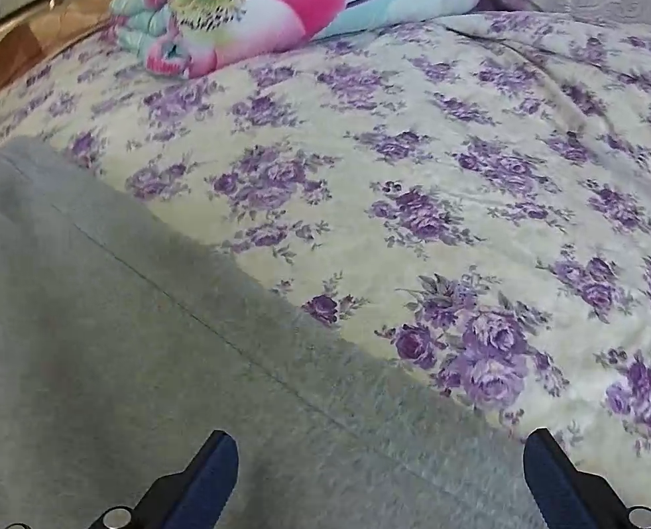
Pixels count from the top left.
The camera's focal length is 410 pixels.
Of the spot at (294,369) and the spot at (353,516), which has the smaller depth? Reply in plain English.
Answer:
The spot at (353,516) is the nearer one.
Depth of the spot at (348,71) from the viewer (cm)? Reply in plain English.
Answer:
It's about 36.3 cm away.
In this picture, how far from the camera is the spot at (137,272) (cm)? Reply in plain English.
Answer:
About 20.0 cm.
From this vantage point, how far off is the spot at (161,215) (cm)? Reply in plain English.
Answer:
Approximately 23.8 cm.
distance from camera to the spot at (349,376) (cm)? Reply in plain English.
Answer:
16.1 cm, roughly.
what is distance of the spot at (550,278) to the camera
Answer in cm. Reply in plain English.
Answer:
Roughly 19.5 cm from the viewpoint.
